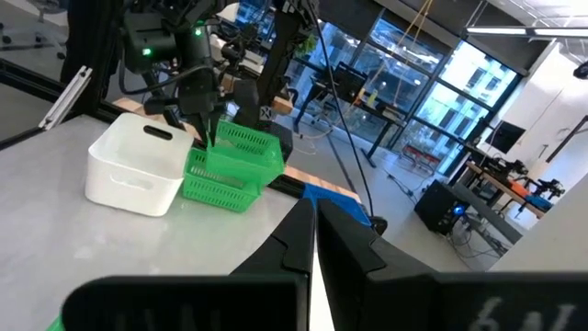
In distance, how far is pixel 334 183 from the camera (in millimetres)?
3266

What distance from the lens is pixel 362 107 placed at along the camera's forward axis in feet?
14.015

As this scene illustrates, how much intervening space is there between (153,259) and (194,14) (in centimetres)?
34.5

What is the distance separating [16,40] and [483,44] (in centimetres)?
532.1

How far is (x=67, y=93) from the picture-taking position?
58.3 centimetres

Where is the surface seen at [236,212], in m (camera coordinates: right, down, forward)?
(-0.109, 0.096, 0.600)

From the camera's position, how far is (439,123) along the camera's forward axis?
14.823ft

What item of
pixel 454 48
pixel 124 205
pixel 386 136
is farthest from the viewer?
pixel 386 136

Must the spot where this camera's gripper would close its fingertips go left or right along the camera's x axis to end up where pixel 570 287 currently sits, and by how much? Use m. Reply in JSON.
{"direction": "right", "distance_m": 0.023}

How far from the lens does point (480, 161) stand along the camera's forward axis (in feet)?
11.836

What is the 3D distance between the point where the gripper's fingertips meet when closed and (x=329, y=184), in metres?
0.849

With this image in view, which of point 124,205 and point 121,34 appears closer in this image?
point 121,34

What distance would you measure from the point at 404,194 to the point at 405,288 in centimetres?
435.6

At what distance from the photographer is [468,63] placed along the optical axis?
420.6cm

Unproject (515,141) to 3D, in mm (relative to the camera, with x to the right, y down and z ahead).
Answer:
(2603, -274, 3418)

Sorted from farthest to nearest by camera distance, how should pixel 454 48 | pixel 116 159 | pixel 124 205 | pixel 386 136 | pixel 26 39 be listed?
pixel 386 136, pixel 454 48, pixel 26 39, pixel 116 159, pixel 124 205

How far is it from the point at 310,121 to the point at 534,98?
303.7 cm

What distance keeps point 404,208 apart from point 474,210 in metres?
0.768

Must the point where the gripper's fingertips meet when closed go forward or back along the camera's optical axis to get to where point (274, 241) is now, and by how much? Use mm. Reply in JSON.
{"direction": "back", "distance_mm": 37}

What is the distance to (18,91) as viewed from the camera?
0.623 m

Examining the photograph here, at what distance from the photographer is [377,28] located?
4.116 meters

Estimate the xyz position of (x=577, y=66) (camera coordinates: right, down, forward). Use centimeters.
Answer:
(352.4, -120.5, 364.0)

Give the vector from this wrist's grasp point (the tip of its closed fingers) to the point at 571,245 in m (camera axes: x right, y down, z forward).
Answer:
(0.213, 0.045, 0.126)

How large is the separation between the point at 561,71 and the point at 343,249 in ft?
17.048

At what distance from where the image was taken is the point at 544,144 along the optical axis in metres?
3.631

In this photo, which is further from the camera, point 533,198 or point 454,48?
point 454,48

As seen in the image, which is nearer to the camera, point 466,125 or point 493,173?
point 493,173
